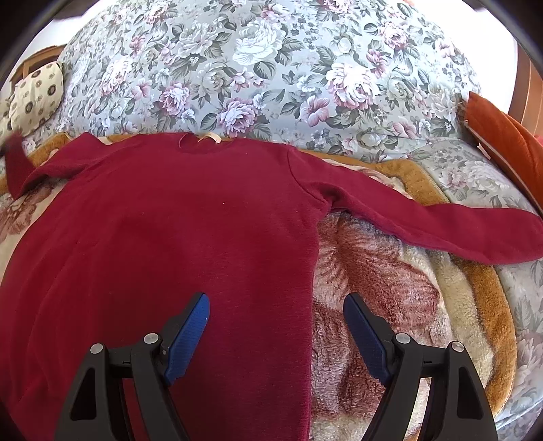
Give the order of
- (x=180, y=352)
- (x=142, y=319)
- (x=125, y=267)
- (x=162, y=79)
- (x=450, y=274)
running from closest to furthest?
(x=180, y=352), (x=142, y=319), (x=125, y=267), (x=450, y=274), (x=162, y=79)

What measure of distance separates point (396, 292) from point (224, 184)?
206 mm

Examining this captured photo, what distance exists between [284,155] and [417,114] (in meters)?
0.35

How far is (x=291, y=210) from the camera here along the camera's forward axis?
0.20 meters

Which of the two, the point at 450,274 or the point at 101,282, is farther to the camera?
the point at 450,274

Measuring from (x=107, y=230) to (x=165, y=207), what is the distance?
64 millimetres

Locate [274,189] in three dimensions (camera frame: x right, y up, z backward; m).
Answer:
(0.001, 0.055, -0.224)

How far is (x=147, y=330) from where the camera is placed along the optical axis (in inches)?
4.16

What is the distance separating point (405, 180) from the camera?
1.040 feet

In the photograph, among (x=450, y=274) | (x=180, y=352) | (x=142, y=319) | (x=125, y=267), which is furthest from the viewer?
(x=450, y=274)

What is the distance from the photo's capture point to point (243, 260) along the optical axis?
0.503ft

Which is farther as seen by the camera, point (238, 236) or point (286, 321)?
point (238, 236)

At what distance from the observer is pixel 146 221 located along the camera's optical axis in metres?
0.17

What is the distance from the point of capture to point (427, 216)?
9.19 inches

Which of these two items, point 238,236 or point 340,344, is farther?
point 238,236

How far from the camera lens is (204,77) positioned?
32.5cm

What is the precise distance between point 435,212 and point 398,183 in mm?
111

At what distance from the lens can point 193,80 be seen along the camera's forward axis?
0.33 meters

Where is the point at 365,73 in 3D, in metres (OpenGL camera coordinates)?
(0.200, 0.362, -0.313)

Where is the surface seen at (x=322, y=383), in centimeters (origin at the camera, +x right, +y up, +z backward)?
(3.1, -8.9, -10.6)

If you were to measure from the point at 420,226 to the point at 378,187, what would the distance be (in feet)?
0.28

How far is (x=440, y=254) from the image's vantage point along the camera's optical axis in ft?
0.63

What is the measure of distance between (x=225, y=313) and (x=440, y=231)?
25.9 cm
